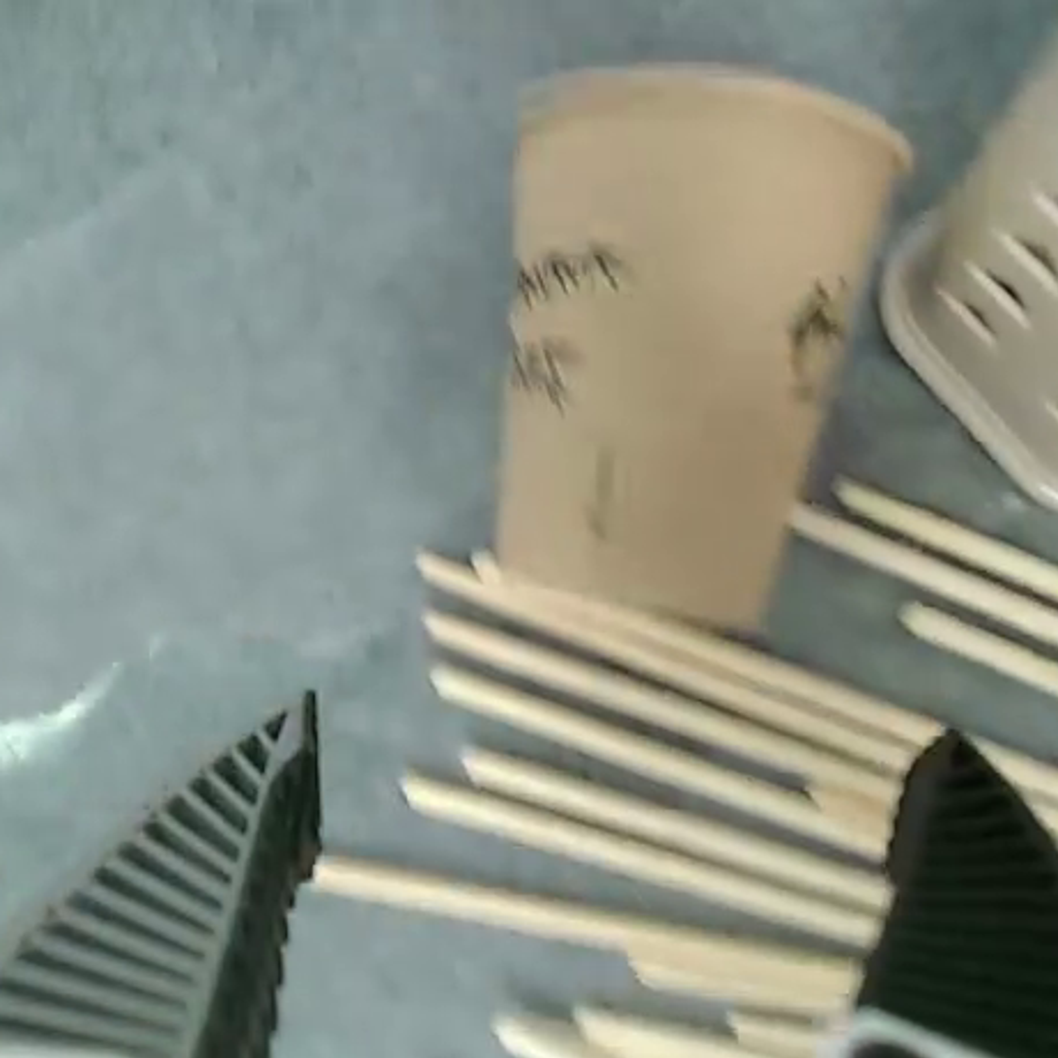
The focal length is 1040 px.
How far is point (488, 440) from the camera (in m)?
0.25
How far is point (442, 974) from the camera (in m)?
0.24
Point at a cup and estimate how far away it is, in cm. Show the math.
Pixel: (684, 323)
Edges: (514, 296), (834, 372)
Size in the image = √((834 - 514)² + (372 - 296)²) = 329 px
Actual size ≈ 5.9 cm
Distance = focal length · actual size / size in the image = 1040 · 5.9 / 329 = 18.7 cm
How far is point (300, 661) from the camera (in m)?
0.25
